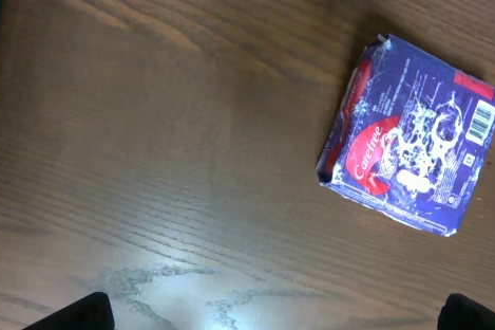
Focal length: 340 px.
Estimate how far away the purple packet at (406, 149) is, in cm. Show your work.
Actual span ≈ 12.5 cm
Edges: (381, 212), (441, 62)
Span in pixels = √((441 − 381)² + (212 − 62)²) = 162 px
Depth = focal length × actual span ÷ span in pixels = 340 × 12.5 ÷ 162 = 26.2 cm
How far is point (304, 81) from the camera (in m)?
0.30
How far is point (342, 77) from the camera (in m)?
0.31
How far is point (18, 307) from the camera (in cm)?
29.5
